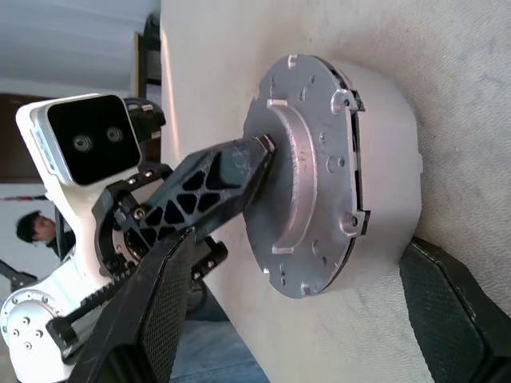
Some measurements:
Estimate depth: the round grey metal motor housing. Tell me briefly.
About 9.1 cm.
